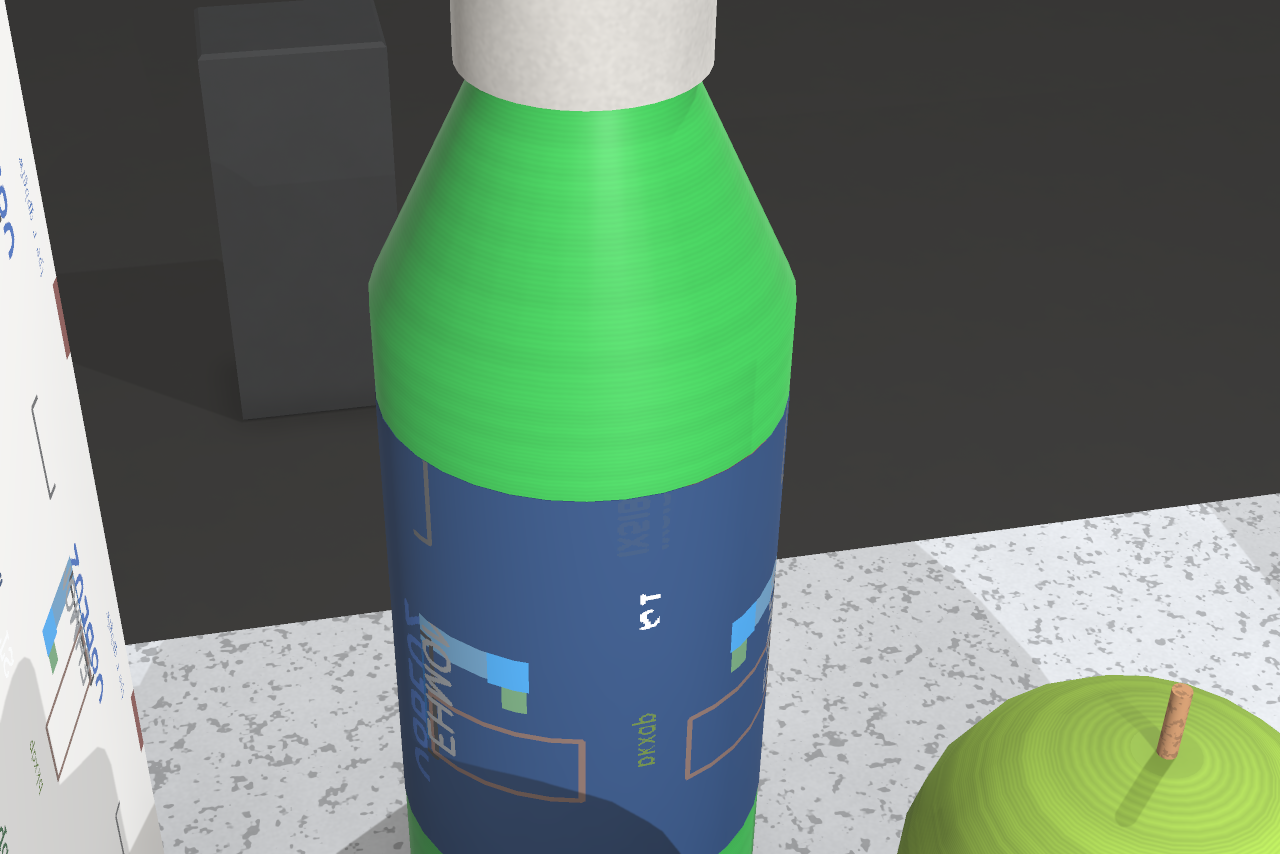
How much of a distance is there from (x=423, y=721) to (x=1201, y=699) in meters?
0.10

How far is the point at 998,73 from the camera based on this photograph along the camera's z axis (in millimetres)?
2572

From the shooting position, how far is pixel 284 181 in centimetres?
170.5

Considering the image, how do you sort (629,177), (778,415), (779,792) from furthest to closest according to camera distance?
(779,792) → (778,415) → (629,177)

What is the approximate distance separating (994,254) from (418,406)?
199.5 cm

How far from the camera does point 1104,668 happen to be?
0.32 m

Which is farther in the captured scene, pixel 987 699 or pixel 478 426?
pixel 987 699

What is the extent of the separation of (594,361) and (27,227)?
6.4 cm

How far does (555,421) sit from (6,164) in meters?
0.07

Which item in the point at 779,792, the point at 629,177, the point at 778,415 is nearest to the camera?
the point at 629,177

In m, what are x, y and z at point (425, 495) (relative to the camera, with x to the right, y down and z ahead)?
(-0.026, 0.008, 0.224)

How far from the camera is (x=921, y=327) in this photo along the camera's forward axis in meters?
2.02

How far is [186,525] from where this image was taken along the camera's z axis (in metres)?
1.71

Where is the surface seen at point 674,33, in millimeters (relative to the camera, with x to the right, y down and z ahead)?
(4, -42, 198)

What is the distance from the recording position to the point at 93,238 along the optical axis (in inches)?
84.36

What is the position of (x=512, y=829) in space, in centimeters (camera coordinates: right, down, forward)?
(-1.7, 5.4, 24.9)

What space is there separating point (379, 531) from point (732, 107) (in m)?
0.99

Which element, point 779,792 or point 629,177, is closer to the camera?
point 629,177

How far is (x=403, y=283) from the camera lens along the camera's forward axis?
21.6 centimetres

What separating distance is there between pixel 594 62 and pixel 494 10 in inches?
0.47

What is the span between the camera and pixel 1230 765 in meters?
0.22

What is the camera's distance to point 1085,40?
2672 mm

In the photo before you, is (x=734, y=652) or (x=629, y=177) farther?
(x=734, y=652)
